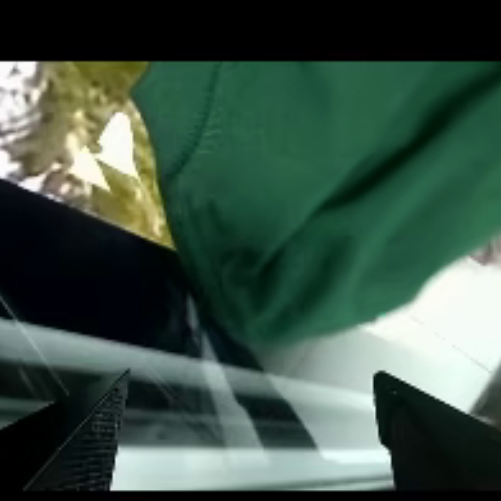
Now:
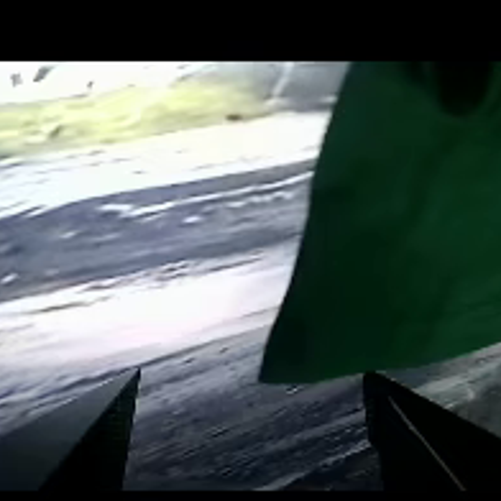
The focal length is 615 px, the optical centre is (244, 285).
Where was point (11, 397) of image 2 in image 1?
out of view
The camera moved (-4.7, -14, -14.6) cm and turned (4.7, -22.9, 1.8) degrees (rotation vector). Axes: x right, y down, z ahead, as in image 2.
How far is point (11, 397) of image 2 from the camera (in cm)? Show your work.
Match in image 1: out of view, so can't triangulate
Depth by eye ≈ 19.8 cm
